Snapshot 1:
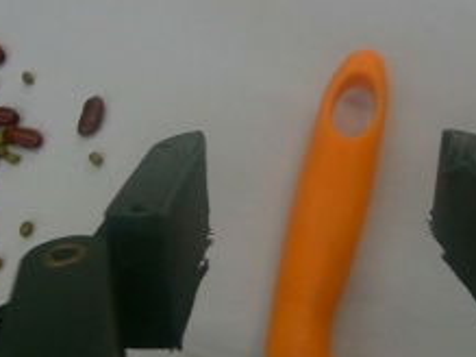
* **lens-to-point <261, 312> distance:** 0.16 metres
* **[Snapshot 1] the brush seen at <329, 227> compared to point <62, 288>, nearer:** point <62, 288>
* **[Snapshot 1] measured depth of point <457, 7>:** 0.18 metres
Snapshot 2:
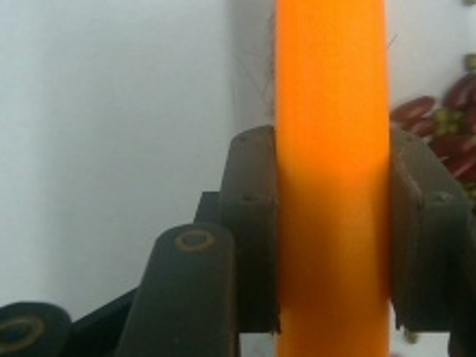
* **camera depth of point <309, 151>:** 0.08 metres
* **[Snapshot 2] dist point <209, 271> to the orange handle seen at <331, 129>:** 0.03 metres
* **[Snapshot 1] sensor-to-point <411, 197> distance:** 0.16 metres
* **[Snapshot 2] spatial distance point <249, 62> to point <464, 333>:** 0.11 metres
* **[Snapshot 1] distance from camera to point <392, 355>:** 0.15 metres
